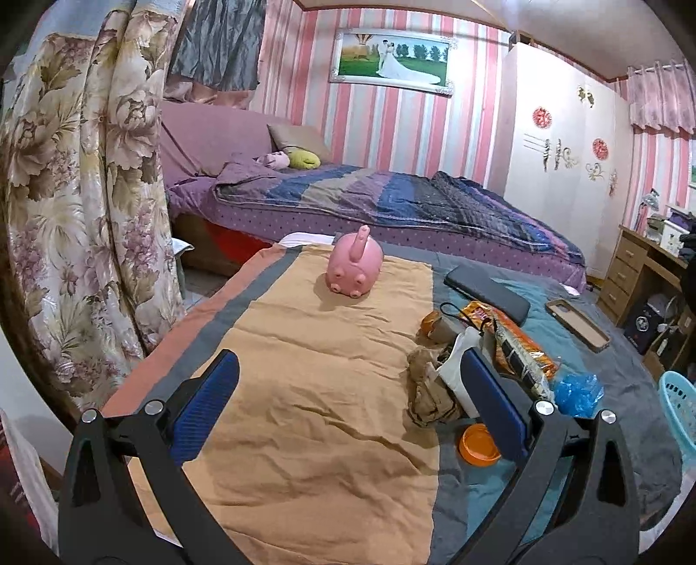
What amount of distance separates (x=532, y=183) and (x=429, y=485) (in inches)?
99.12

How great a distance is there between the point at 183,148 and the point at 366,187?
3.775 feet

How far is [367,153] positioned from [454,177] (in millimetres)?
965

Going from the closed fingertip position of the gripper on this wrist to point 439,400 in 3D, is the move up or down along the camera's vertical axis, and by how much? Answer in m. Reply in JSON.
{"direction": "down", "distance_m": 0.064}

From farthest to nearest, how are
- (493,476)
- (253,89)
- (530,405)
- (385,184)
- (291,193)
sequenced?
(253,89)
(385,184)
(291,193)
(493,476)
(530,405)

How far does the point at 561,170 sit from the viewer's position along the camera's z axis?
171.7 cm

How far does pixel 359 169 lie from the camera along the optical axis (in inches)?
86.74

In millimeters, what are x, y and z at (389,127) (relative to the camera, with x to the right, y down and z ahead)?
(441, -1583, 2524)

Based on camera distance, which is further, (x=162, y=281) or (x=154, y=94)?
(x=162, y=281)

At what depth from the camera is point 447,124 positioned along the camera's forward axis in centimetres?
236.2

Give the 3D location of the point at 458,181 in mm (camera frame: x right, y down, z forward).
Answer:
(1072, -921, 2348)

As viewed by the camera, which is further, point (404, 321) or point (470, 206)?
point (470, 206)

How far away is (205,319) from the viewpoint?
279 millimetres

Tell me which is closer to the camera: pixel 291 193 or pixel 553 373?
pixel 553 373

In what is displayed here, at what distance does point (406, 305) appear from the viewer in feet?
1.22

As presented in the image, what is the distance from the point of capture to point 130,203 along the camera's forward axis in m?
0.30

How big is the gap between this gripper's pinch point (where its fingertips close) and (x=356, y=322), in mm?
193

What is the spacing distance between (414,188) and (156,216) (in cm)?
135.0

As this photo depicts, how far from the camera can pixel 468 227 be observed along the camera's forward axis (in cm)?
92.1

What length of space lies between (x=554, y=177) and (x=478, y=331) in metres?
2.50

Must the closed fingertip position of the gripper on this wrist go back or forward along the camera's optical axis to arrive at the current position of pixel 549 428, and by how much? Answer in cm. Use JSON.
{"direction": "back", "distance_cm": 8.0}

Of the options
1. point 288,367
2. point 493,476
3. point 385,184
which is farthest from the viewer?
point 385,184

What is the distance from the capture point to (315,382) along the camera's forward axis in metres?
0.23

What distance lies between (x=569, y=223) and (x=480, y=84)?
1699 mm

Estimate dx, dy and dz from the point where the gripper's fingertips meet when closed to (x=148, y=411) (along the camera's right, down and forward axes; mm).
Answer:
(-60, 6, -74)

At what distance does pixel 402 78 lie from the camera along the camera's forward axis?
223.5 centimetres

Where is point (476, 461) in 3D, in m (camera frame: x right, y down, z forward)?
(0.099, 0.143, 0.153)
